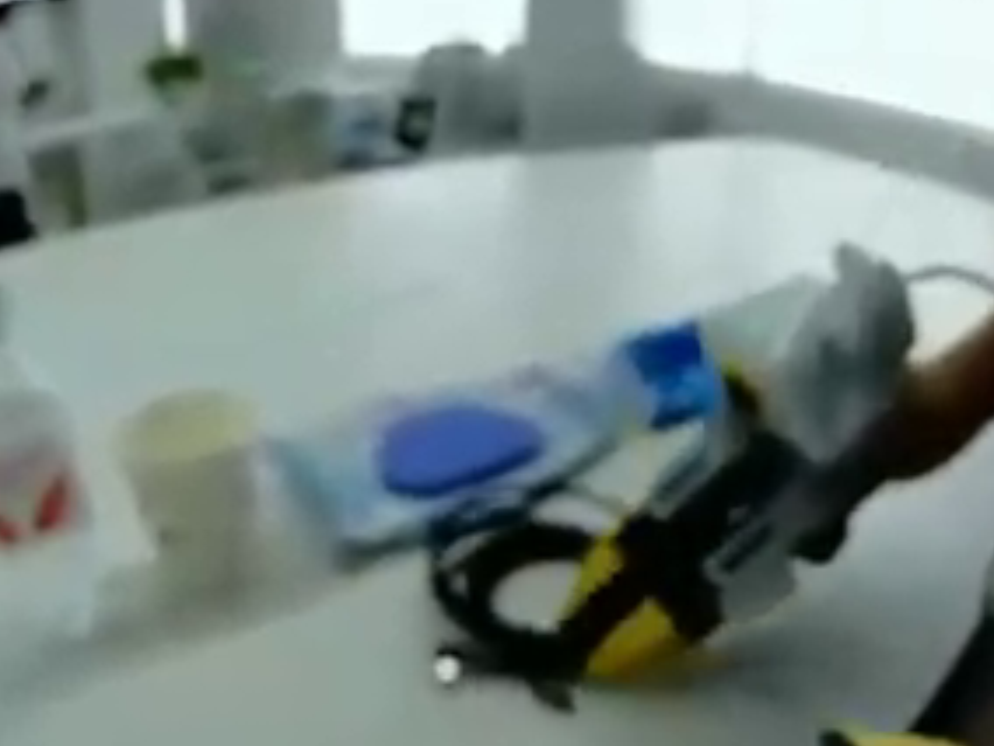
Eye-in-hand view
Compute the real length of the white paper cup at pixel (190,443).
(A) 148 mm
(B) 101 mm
B

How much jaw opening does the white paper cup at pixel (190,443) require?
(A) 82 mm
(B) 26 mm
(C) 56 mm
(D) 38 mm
C

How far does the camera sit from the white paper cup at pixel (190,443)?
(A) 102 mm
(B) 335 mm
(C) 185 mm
B

